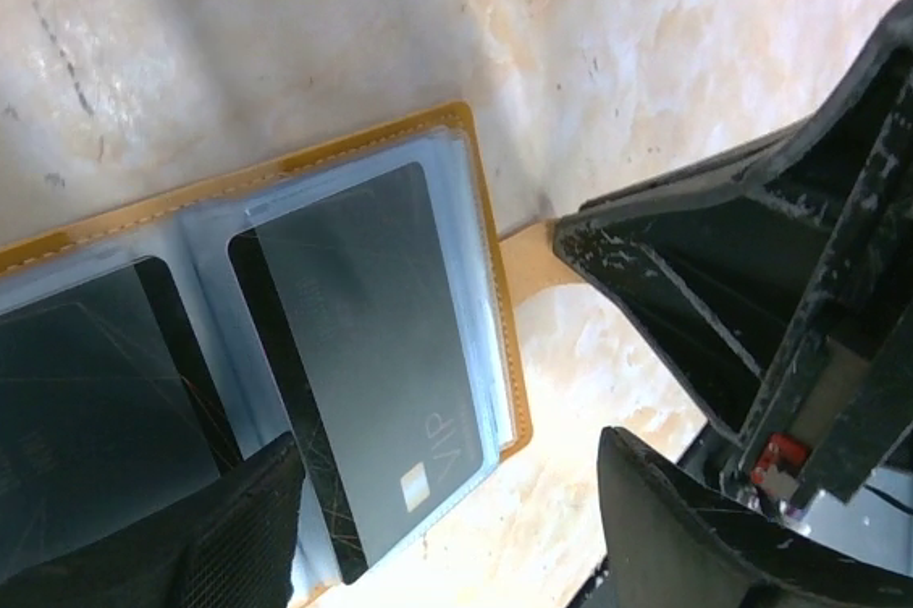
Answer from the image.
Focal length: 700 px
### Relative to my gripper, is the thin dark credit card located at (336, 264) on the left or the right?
left

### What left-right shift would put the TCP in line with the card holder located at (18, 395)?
left 71mm

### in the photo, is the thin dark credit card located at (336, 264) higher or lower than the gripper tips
higher

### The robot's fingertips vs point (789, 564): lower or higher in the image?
higher

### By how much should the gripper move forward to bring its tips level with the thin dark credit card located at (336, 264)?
27mm

